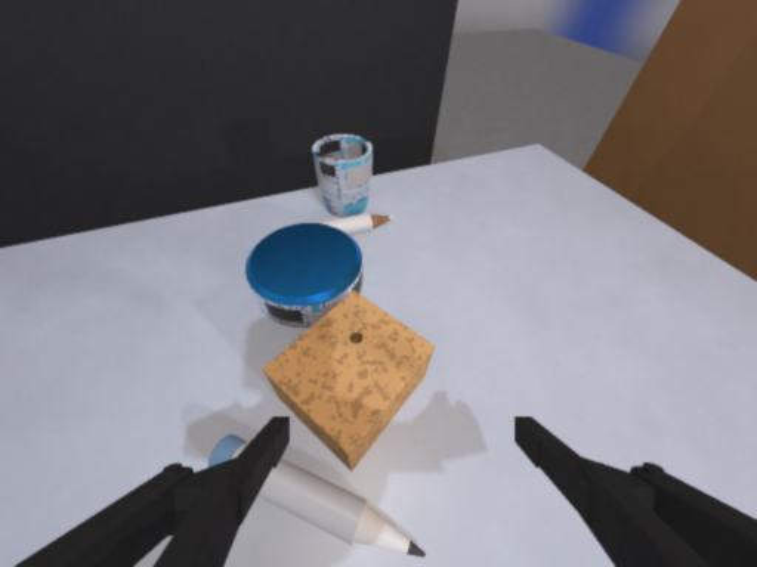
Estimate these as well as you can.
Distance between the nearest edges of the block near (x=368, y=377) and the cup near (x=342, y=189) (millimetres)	125 mm
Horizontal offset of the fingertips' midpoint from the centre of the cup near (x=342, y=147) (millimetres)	244 mm
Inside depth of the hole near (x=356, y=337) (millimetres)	12 mm
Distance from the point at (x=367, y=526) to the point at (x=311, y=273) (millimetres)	145 mm
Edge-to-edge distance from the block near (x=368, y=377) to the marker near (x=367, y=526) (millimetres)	9 mm
